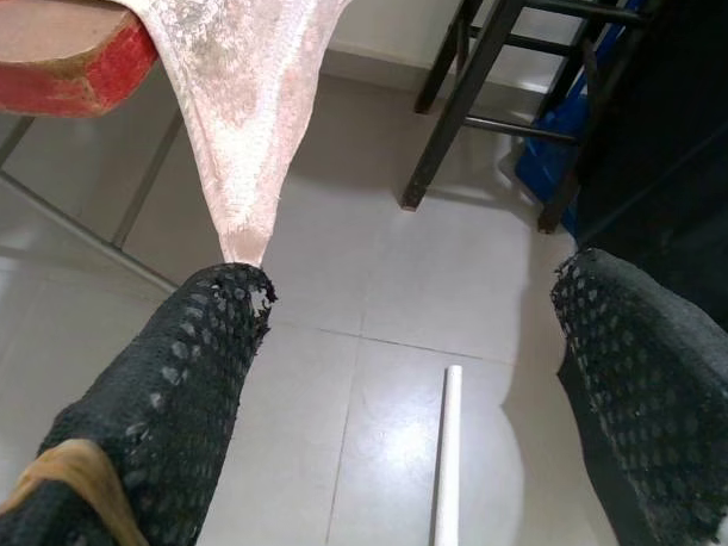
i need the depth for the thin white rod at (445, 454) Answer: about 80.8 centimetres
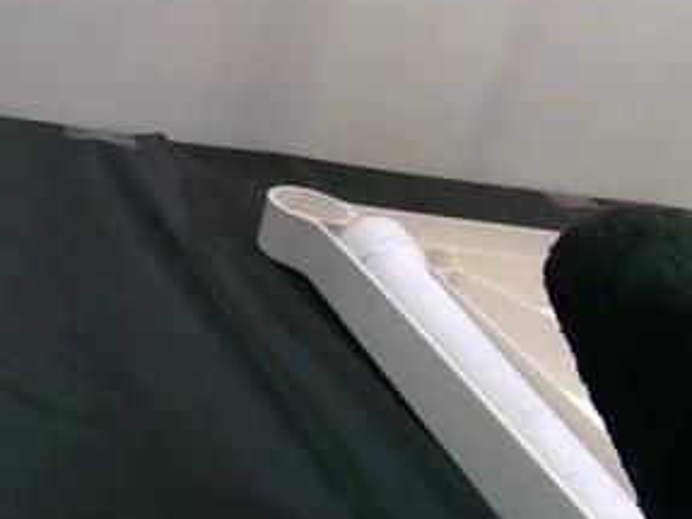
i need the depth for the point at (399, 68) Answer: about 89.2 centimetres
